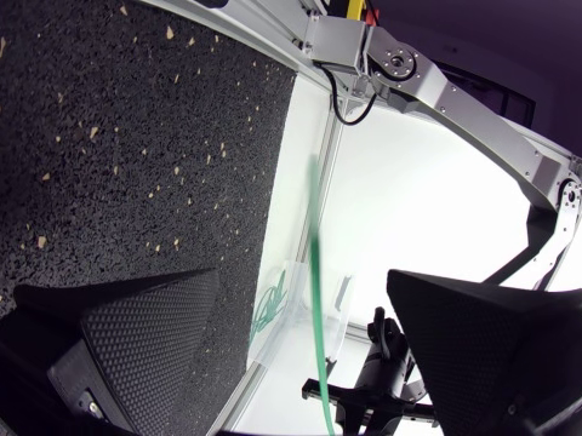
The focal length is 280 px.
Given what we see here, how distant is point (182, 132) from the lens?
0.555 ft

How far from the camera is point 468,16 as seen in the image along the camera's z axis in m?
1.56

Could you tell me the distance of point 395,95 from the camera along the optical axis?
10.16 inches

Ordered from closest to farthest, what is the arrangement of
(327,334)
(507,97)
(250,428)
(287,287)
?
(327,334)
(250,428)
(287,287)
(507,97)

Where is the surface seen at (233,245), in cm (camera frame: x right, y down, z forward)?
(-6.6, 3.1, 30.9)

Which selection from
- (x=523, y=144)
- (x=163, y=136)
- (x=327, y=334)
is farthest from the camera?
(x=327, y=334)

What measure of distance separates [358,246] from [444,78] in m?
0.60

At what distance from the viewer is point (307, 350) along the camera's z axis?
0.58m

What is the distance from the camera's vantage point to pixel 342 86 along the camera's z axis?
20.91 inches

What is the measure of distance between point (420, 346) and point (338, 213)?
71.0 cm

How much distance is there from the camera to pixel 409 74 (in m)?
0.24

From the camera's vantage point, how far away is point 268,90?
268 mm

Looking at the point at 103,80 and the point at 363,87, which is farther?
the point at 363,87

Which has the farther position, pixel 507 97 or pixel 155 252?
pixel 507 97

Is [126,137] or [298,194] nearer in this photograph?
[126,137]

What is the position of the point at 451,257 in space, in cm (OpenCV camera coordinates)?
(46.9, 12.2, 70.7)

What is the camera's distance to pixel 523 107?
1.90 m

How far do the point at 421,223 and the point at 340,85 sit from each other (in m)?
0.44

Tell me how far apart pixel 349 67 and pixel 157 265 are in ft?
0.89

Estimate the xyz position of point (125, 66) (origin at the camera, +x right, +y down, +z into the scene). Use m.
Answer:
(-0.085, -0.074, 0.104)

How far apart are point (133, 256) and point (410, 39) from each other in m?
2.84

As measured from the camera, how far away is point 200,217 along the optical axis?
227mm

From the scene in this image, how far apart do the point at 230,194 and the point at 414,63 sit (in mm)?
235
